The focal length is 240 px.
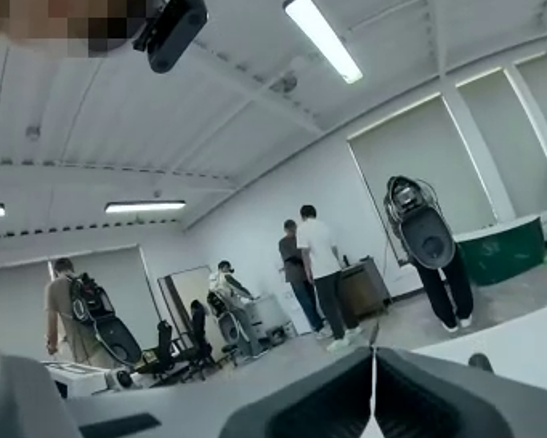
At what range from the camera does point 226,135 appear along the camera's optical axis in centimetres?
322.3

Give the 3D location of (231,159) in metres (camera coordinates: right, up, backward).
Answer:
(-0.654, 0.891, -3.833)

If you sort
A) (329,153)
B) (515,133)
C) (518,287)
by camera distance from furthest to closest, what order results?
(329,153) → (515,133) → (518,287)

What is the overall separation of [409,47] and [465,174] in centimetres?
179.1

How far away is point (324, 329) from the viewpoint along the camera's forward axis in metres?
3.20

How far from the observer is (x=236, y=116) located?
2891mm

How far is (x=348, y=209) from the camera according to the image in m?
3.39

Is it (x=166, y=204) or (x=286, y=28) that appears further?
(x=166, y=204)

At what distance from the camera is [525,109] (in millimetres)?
1810

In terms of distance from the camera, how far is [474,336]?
0.55 metres

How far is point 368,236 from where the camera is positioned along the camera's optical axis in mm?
3225

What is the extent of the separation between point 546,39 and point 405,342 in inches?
174.11

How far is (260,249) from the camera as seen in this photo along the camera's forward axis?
4.35 metres

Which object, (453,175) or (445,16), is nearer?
(445,16)

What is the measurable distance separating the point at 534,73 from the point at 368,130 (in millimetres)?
2596

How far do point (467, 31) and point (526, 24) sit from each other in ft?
3.32

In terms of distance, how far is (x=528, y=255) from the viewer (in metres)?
1.50

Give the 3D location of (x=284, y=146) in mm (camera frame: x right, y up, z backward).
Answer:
(137, 1117, -3779)

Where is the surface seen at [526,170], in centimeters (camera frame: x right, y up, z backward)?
(306.4, 68.2, -186.8)

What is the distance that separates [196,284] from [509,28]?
6533 millimetres

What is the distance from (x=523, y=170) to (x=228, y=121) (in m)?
3.78

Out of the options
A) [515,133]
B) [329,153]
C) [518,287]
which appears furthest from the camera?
[329,153]

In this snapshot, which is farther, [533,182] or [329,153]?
[329,153]
